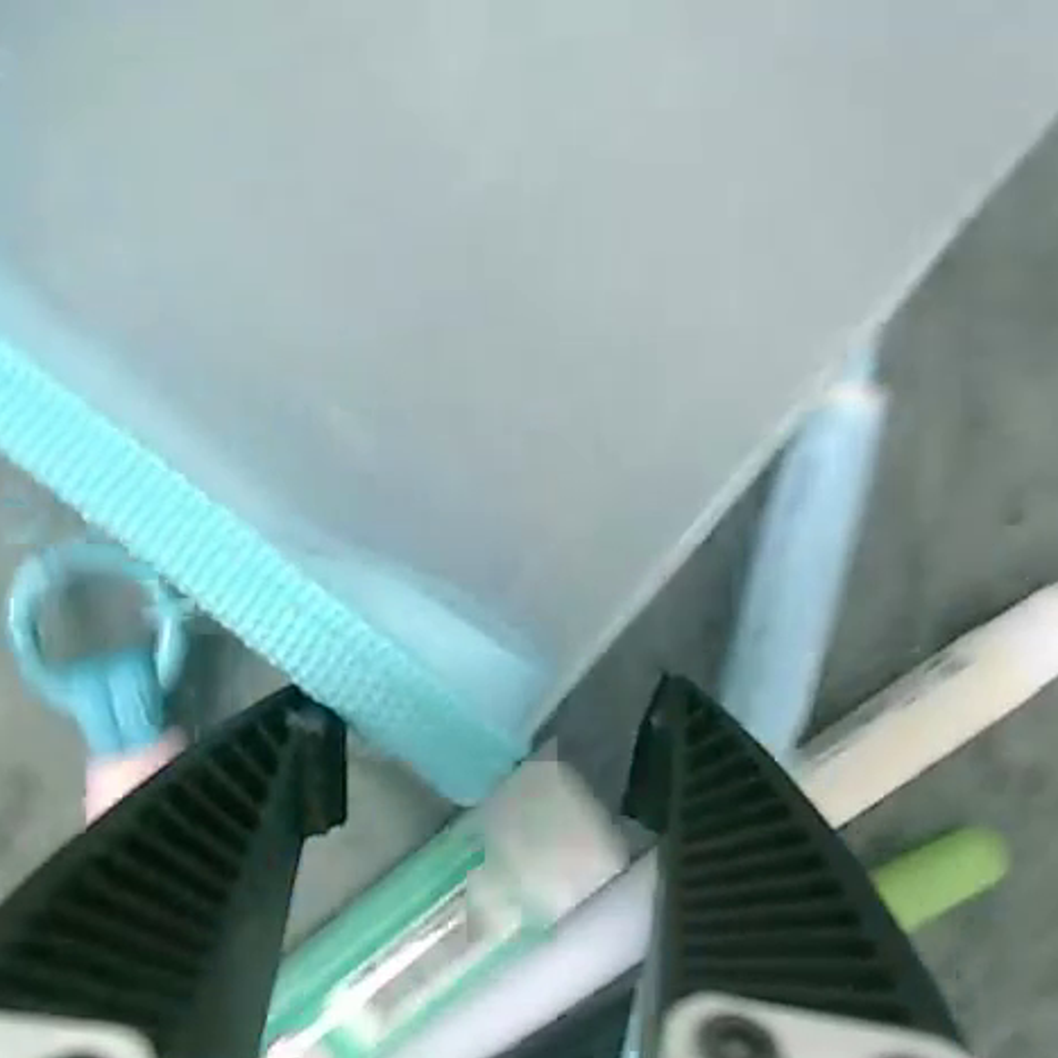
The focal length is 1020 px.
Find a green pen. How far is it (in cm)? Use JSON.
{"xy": [932, 871], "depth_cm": 15.8}
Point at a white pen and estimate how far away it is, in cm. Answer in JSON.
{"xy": [957, 680], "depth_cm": 15.1}
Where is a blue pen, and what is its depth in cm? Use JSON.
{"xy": [809, 544], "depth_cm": 14.4}
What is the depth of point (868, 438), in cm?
14.3
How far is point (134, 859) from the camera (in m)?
0.096
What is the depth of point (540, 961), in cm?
14.9
